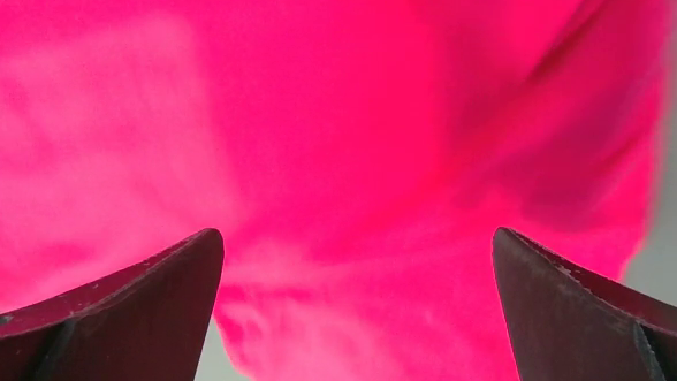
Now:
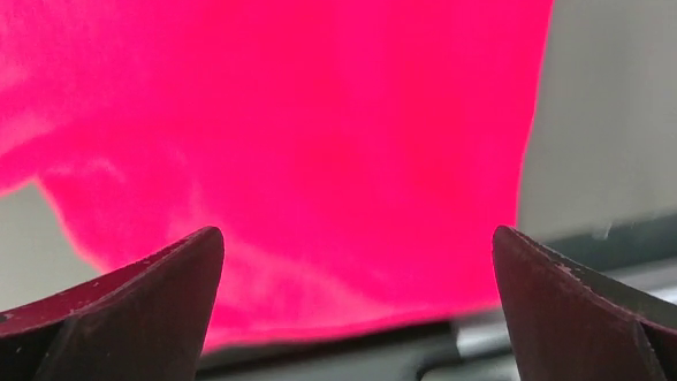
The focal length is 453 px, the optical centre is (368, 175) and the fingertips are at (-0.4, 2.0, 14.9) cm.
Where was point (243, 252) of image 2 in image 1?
[346, 379]
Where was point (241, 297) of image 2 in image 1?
out of view
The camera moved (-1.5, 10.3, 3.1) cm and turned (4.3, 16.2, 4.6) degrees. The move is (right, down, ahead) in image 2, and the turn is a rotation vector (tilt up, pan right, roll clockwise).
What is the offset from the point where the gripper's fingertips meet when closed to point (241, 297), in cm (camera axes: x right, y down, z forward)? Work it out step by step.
In image 1: out of view, so can't triangulate
Depth ≈ 20.1 cm
Right of the camera = (x - centre x) × depth / focal length = (241 - 368) × 20.1 / 453 = -5.6 cm
Down from the camera = (y - centre y) × depth / focal length = (297 - 175) × 20.1 / 453 = 5.4 cm
Offset = (right, down, depth) - fingertips = (-5.6, 5.4, 20.1) - (-0.4, 2.0, 14.9) = (-5.2, 3.4, 5.2) cm
Would closing now pinch that exact spot? no
